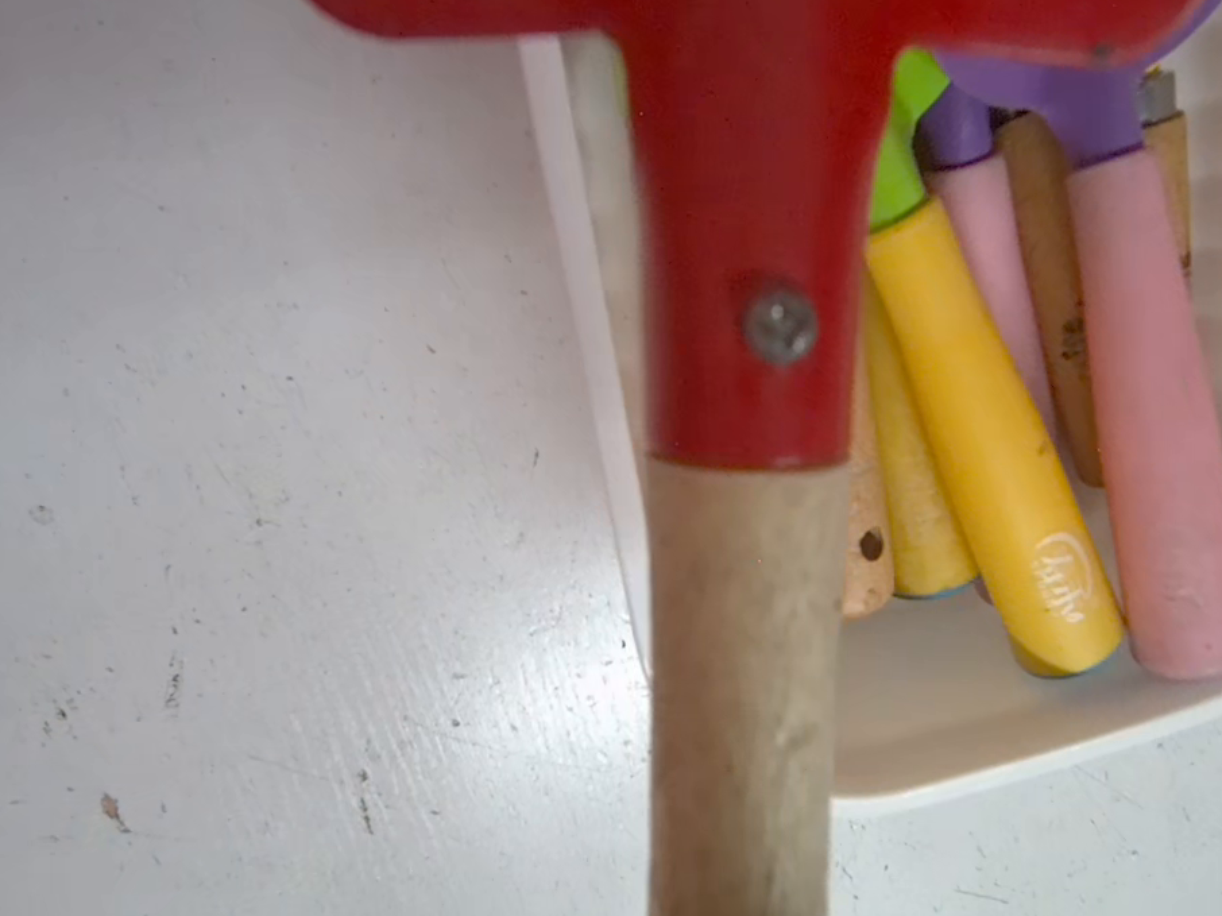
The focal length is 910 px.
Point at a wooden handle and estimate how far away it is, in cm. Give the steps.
Pixel: (741, 529)
Edges: (649, 904), (826, 908)
Apparent span = √((826 - 649)² + (908 - 904)²) = 177 px
Physical span ≈ 1.6 cm
Depth = focal length × physical span / apparent span = 910 × 1.6 / 177 = 8.2 cm
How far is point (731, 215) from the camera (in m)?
0.073
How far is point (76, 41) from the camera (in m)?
0.168
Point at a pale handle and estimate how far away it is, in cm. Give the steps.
Pixel: (1191, 614)
Edges: (1110, 161), (1200, 678)
Apparent span = √((1200 - 1110)² + (678 - 161)²) = 525 px
Physical span ≈ 10.0 cm
Depth = focal length × physical span / apparent span = 910 × 10.0 / 525 = 17.3 cm
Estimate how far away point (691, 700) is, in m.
0.080
